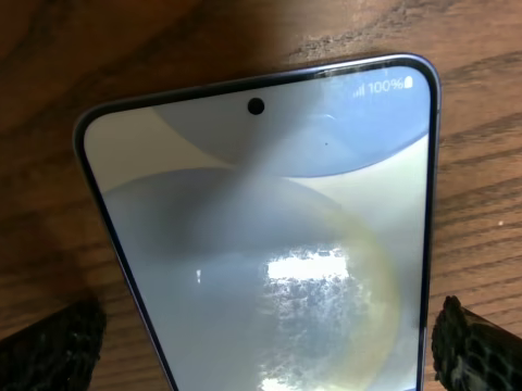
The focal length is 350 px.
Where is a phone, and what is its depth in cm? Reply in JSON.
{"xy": [261, 174], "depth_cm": 8.5}
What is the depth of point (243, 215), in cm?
8.9
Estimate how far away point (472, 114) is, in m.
0.09
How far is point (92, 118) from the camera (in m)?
0.08
